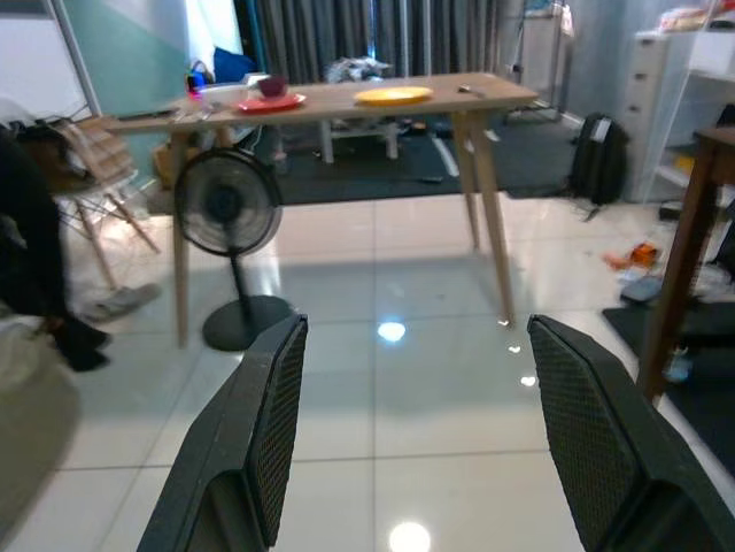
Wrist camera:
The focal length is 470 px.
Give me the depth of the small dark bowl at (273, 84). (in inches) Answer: 48.2
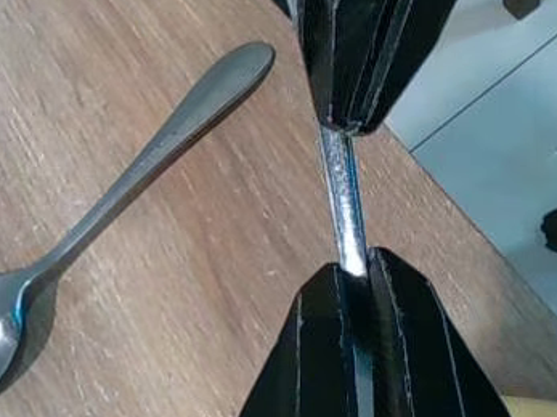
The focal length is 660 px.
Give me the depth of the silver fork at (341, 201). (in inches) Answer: 4.2
